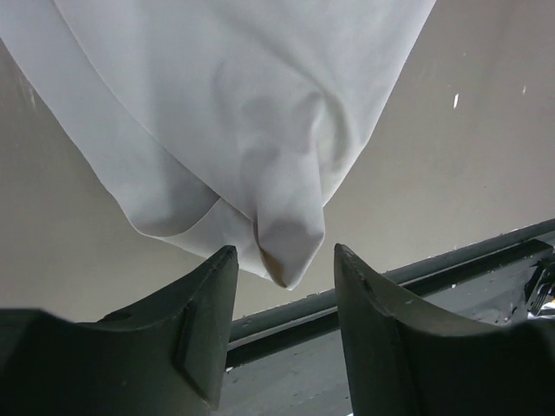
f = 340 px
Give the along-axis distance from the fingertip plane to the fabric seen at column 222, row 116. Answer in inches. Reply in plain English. To be level with the fabric seen at column 222, row 116, the gripper must still advance 1.4in.
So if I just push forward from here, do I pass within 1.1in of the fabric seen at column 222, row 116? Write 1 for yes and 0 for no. 0
